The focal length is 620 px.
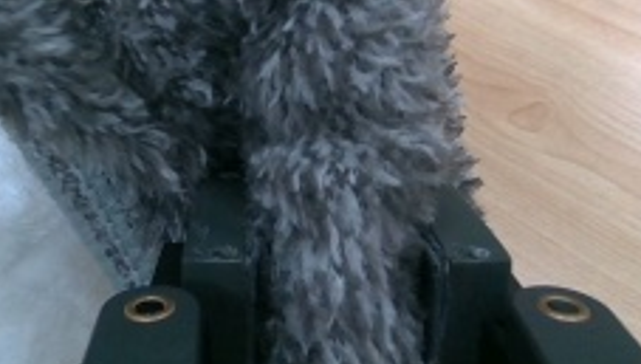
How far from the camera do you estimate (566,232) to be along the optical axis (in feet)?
0.682

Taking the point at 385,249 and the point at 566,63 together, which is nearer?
the point at 385,249

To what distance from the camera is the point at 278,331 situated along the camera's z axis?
78 millimetres

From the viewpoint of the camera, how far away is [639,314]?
0.642 ft

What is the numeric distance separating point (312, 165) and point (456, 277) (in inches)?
0.88

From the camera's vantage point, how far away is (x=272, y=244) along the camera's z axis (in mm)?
79

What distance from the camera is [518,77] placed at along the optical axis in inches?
9.33

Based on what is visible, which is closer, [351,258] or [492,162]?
[351,258]

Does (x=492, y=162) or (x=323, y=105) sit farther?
(x=492, y=162)

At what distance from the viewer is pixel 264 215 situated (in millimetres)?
81

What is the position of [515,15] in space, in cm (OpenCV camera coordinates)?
(7.7, -6.7, 25.1)

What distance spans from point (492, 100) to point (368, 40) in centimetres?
16.2

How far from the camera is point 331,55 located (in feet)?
0.263

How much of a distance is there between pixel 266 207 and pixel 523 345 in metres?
0.035

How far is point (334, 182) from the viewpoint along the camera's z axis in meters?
0.079

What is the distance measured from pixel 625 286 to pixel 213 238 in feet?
0.541

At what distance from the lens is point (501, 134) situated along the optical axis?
0.740 ft

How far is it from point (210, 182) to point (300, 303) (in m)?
0.024

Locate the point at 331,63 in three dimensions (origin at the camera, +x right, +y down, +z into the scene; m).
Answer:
(0.001, -0.015, 0.080)

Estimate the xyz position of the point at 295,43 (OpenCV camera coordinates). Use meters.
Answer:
(-0.003, -0.018, 0.081)
